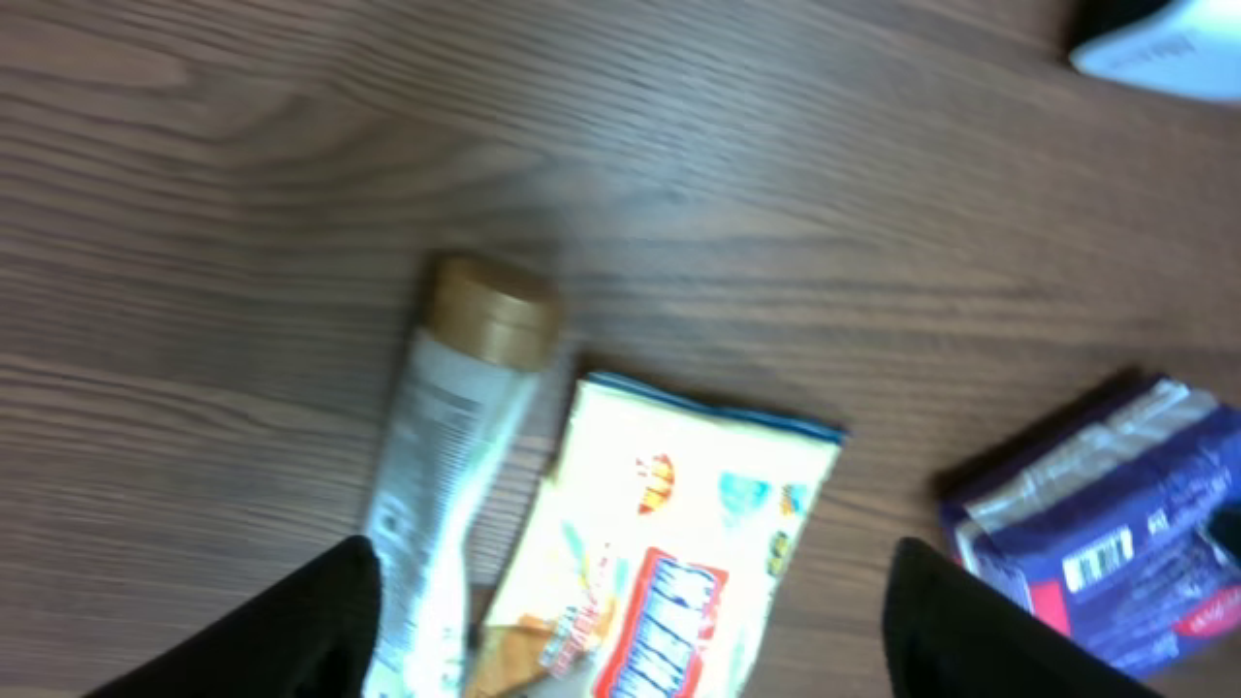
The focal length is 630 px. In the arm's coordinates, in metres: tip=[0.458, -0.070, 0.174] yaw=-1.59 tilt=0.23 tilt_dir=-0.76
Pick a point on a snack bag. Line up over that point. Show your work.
Snack bag: at (679, 491)
Where the gripper would land: (558, 330)
Gap right in the image ≈ 0.050 m
Gap up in the image ≈ -0.073 m
Image right, in the arm's axes = (cos(yaw), sin(yaw)) = (cos(-1.59), sin(-1.59)) = (-0.019, -1.000)
Image up, in the arm's axes = (-sin(yaw), cos(yaw)) = (1.000, -0.019)
Move = gap right · image right + gap up · image up = 0.050 · (-0.019, -1.000) + (-0.073) · (1.000, -0.019) = (-0.074, -0.049) m
New position = tip + move = (0.458, -0.070) + (-0.074, -0.049) = (0.384, -0.119) m
Distance to move = √((-0.074)² + (-0.049)²) = 0.089 m
Already lined up (within 0.02 m)? 0.089 ≥ 0.02, so no
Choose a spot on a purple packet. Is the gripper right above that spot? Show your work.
Purple packet: at (1075, 532)
Where the gripper would land: (558, 330)
Gap right in the image ≈ 0.225 m
Gap up in the image ≈ -0.093 m
Image right, in the arm's axes = (cos(yaw), sin(yaw)) = (cos(-1.59), sin(-1.59)) = (-0.019, -1.000)
Image up, in the arm's axes = (-sin(yaw), cos(yaw)) = (1.000, -0.019)
Move = gap right · image right + gap up · image up = 0.225 · (-0.019, -1.000) + (-0.093) · (1.000, -0.019) = (-0.097, -0.223) m
New position = tip + move = (0.458, -0.070) + (-0.097, -0.223) = (0.361, -0.293) m
Distance to move = √((-0.097)² + (-0.223)²) = 0.243 m
Lined up (within 0.02 m)? 0.243 ≥ 0.02, so no
